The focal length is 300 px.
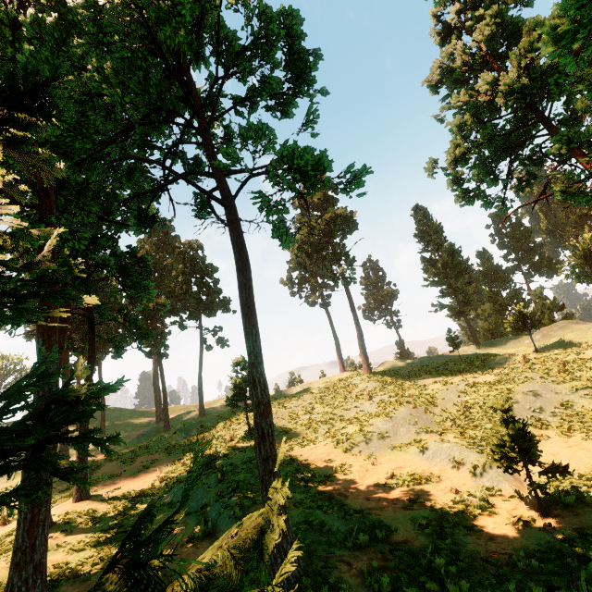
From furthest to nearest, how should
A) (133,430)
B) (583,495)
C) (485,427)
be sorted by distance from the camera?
(133,430), (485,427), (583,495)

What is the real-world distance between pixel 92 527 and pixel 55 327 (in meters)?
10.1

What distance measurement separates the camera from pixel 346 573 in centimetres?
766

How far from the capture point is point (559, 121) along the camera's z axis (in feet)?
48.2

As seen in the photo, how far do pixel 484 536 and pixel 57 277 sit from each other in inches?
495

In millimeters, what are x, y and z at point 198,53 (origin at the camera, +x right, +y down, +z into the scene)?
(-4211, -10478, 12773)

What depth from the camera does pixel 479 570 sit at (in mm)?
7691

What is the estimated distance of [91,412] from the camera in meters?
3.99

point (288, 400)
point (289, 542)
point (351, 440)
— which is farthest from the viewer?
point (288, 400)

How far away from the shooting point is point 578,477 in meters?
10.8

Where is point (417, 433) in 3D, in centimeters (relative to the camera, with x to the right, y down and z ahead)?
(719, 812, 1750)

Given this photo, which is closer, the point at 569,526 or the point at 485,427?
the point at 569,526

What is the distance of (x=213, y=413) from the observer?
38.2 m

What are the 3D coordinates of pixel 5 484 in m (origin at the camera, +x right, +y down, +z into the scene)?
(-27.03, 17.49, 27.50)

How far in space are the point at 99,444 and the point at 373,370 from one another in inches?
1465

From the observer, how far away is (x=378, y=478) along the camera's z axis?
535 inches

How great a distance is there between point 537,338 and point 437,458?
32421mm

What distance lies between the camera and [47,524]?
9.16 meters

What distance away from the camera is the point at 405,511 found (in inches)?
418

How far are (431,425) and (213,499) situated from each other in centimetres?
1332

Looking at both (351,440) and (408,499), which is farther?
(351,440)

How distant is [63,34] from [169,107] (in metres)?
2.78

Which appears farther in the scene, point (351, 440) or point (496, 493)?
point (351, 440)
